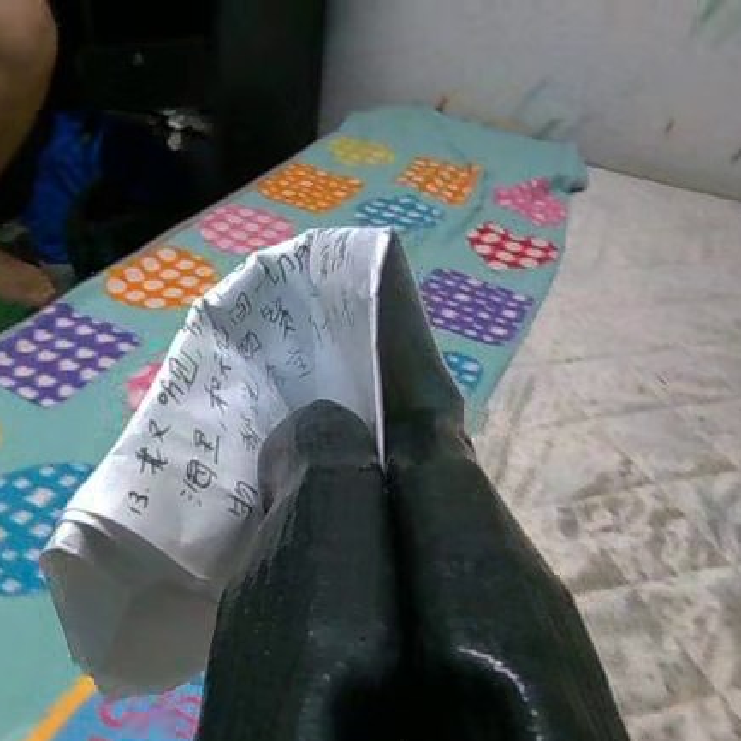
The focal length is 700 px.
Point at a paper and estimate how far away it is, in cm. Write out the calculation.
Pixel: (228, 445)
Edge pixels: (71, 648), (387, 248)
Size in pixels = √((387 − 71)² + (648 − 248)²) = 510 px
Physical size ≈ 7.1 cm
Depth = focal length × physical size ÷ size in pixels = 700 × 7.1 ÷ 510 = 9.7 cm
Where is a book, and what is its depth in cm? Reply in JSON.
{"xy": [134, 735], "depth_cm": 42.3}
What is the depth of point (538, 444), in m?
0.67
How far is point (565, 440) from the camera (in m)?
0.67
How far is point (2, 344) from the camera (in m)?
0.71
